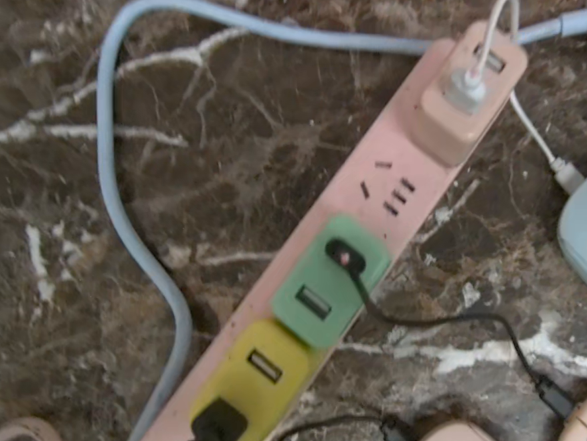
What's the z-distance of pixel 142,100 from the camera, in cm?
Close to 26.8 cm.
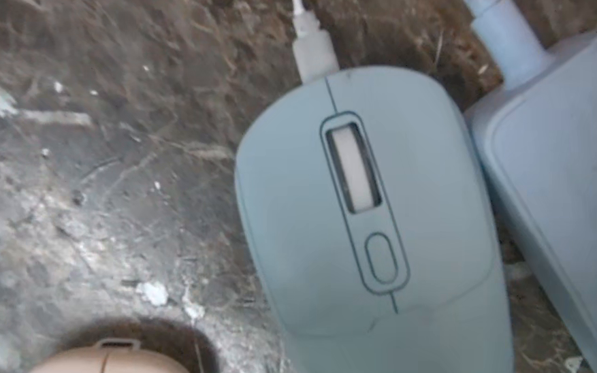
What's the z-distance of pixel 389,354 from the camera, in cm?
Close to 10.2 cm.
